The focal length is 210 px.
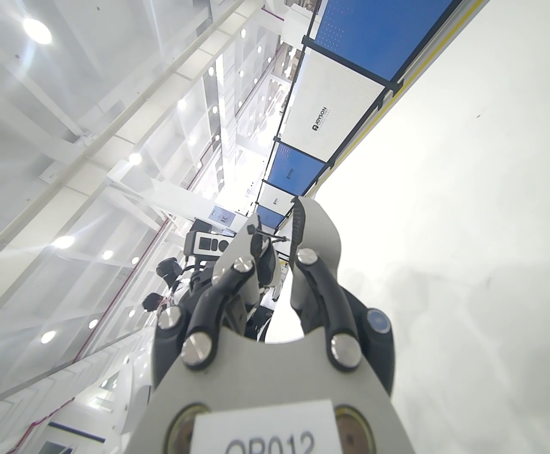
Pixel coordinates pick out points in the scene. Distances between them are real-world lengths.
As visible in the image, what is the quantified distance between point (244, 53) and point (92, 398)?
457.74 inches

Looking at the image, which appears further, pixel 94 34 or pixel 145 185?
pixel 145 185

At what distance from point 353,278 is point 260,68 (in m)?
8.884

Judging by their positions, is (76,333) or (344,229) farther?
(76,333)

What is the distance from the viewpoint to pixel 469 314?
13.9cm

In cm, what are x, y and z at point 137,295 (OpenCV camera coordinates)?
(-495.9, 277.2, 673.0)

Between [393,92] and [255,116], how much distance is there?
232.61 inches

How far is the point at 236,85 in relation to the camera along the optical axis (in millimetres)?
6786

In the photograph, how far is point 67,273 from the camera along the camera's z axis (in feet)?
15.010

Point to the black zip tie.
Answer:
(272, 236)

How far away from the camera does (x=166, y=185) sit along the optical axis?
551.1cm

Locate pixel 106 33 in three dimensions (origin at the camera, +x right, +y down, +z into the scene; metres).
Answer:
(-3.355, -3.573, 3.696)

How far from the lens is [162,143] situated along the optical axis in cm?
580.6

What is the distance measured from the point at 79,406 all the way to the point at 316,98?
9.204m

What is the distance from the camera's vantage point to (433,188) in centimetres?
22.3

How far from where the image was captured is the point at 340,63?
2.043 meters

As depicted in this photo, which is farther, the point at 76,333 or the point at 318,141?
the point at 76,333

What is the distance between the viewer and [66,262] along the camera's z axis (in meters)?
4.472
